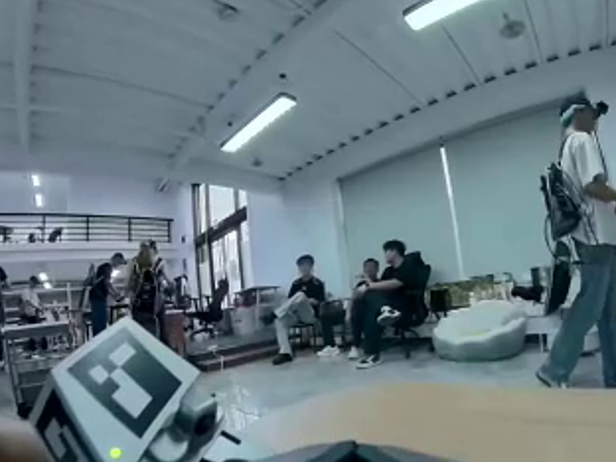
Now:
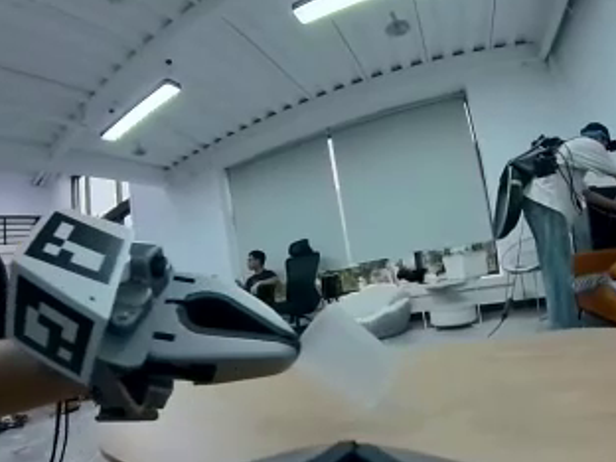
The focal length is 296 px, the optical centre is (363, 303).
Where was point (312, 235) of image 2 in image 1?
[424, 247]
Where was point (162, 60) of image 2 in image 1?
[277, 74]
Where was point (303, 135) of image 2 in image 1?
[416, 144]
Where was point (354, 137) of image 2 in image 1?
[468, 145]
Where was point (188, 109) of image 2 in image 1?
[304, 121]
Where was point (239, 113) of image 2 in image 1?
[353, 124]
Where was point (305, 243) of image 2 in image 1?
[416, 255]
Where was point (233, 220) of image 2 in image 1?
[345, 229]
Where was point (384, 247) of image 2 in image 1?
[496, 262]
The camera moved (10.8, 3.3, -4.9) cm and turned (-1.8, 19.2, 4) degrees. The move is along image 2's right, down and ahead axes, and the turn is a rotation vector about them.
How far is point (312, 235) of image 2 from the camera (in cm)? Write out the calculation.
In image 1: (424, 247)
Lens distortion: small
Corrected for the turn = (424, 247) rotated by (1.8, -19.2, -4) degrees = (319, 237)
Parallax in x = 319 - 312 = 7 px, too small to triangulate
Estimated depth ~ 371.1 cm
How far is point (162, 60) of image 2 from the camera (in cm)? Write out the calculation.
In image 1: (277, 74)
Lens distortion: too large to triangulate
Estimated depth ~ 182.0 cm
